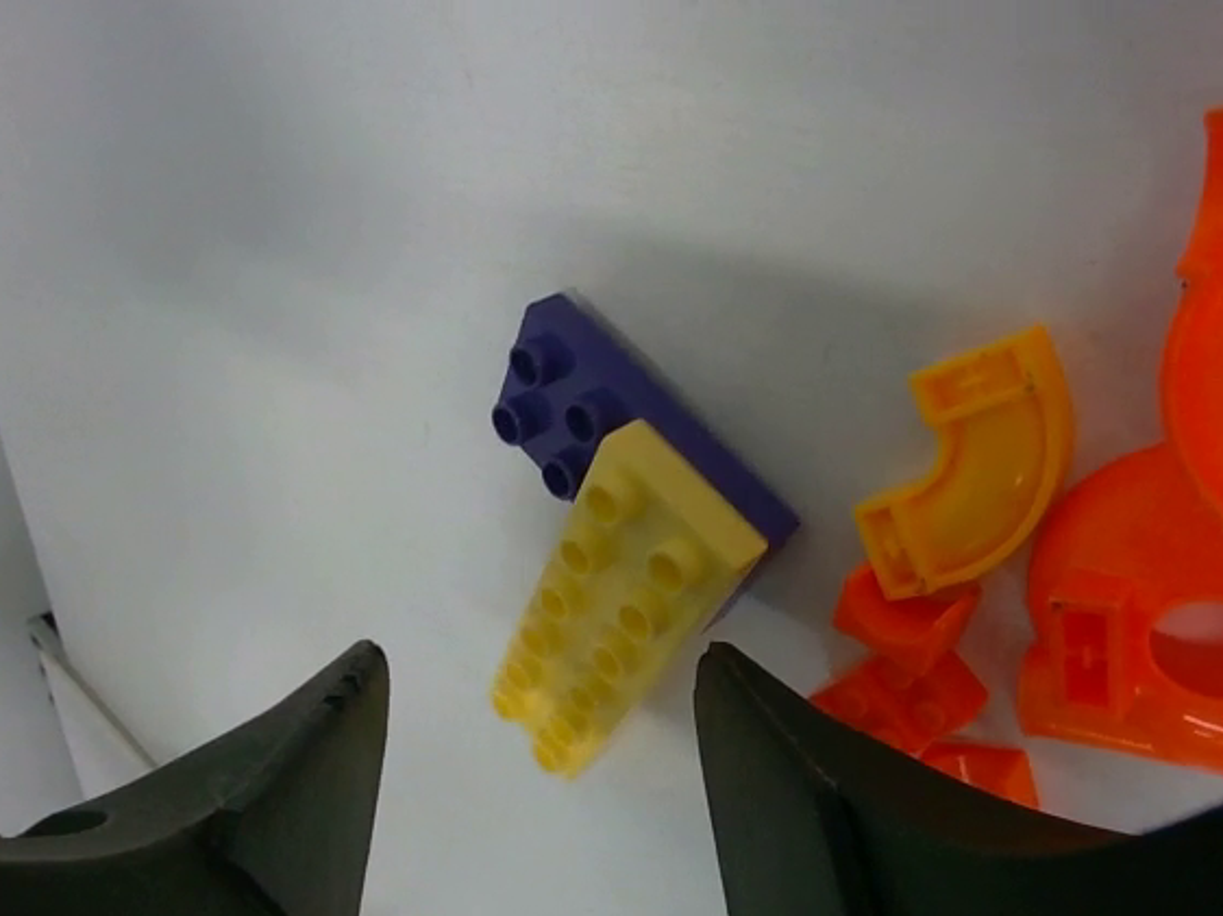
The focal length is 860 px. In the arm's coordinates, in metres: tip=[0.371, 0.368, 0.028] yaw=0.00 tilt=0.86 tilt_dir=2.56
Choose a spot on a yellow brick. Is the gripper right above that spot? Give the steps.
Yellow brick: at (656, 549)
Spot straight below the gripper: (611, 622)
Gap right in the image ~ 0.012 m
Gap up in the image ~ 0.020 m
Image right, in the arm's axes = (cos(yaw), sin(yaw)) = (cos(0.00), sin(0.00)) = (1.000, 0.000)
Image up, in the arm's axes = (-sin(yaw), cos(yaw)) = (0.000, 1.000)
Move = gap right * image right + gap up * image up = 0.012 * (1.000, 0.000) + 0.020 * (0.000, 1.000) = (0.012, 0.020) m
Target = tip + move = (0.371, 0.368) + (0.012, 0.020) = (0.383, 0.388) m
Length of the move = sqrt(0.012**2 + 0.020**2) = 0.023 m
Lined up (within 0.02 m)? 0.023 >= 0.02, so no
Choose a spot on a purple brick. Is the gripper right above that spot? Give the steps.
Purple brick: at (573, 386)
Spot straight below the gripper: (611, 622)
Gap right in the image ~ -0.016 m
Gap up in the image ~ 0.041 m
Image right, in the arm's axes = (cos(yaw), sin(yaw)) = (cos(0.00), sin(0.00)) = (1.000, 0.000)
Image up, in the arm's axes = (-sin(yaw), cos(yaw)) = (0.000, 1.000)
Move = gap right * image right + gap up * image up = -0.016 * (1.000, 0.000) + 0.041 * (0.000, 1.000) = (-0.016, 0.041) m
Target = tip + move = (0.371, 0.368) + (-0.016, 0.041) = (0.355, 0.409) m
Length of the move = sqrt((-0.016)**2 + 0.041**2) = 0.044 m
Lined up (within 0.02 m)? 0.044 >= 0.02, so no
